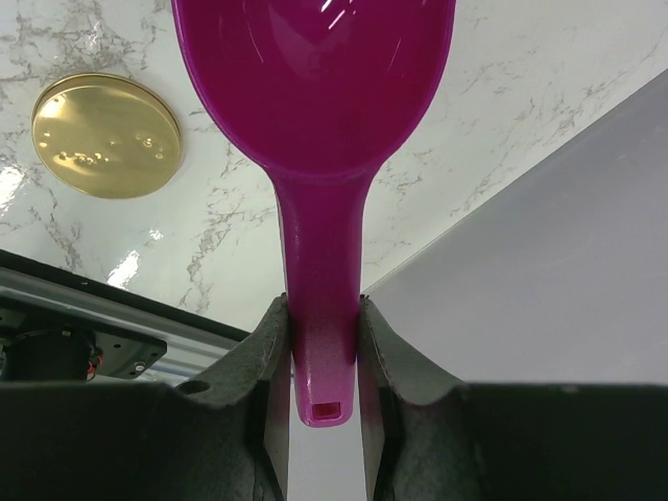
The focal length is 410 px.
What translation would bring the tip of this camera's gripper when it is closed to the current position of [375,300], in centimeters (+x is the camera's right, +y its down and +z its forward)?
(5.9, 4.3, 39.1)

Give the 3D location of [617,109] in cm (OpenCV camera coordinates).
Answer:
(27.2, -13.6, 38.5)

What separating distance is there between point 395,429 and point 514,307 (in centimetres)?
40.6

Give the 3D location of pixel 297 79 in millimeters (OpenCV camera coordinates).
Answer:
(-7, -36, 86)

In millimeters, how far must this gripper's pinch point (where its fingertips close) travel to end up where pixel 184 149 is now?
191

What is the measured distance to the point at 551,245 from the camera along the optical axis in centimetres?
42.3

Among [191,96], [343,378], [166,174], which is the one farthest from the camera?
[166,174]

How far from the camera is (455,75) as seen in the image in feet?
0.986

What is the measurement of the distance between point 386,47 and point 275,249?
0.998 feet

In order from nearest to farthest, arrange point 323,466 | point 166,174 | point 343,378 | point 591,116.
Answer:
1. point 343,378
2. point 166,174
3. point 591,116
4. point 323,466

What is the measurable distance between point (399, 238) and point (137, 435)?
39.8 centimetres

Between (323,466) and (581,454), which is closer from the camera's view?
(581,454)

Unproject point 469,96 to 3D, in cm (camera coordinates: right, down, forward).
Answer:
(10.7, -12.1, 31.8)

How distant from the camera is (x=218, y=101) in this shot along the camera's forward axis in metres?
0.086

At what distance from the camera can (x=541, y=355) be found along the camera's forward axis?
0.392 meters

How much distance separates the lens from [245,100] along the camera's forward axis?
8.7 centimetres

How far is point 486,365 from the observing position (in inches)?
16.53

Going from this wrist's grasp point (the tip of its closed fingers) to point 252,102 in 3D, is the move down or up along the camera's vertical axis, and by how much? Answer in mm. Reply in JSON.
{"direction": "up", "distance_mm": 53}

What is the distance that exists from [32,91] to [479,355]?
1.414 ft

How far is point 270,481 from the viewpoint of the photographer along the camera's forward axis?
7.7cm

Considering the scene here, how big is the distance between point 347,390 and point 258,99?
0.101 metres

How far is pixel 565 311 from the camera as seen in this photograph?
15.47 inches

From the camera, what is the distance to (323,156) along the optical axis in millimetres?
94

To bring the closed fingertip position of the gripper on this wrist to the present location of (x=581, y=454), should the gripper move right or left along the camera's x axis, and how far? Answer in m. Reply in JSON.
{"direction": "right", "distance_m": 0.021}

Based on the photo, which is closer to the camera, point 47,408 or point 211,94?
point 47,408

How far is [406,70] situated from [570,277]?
1.271 ft

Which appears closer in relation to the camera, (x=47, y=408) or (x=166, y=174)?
(x=47, y=408)
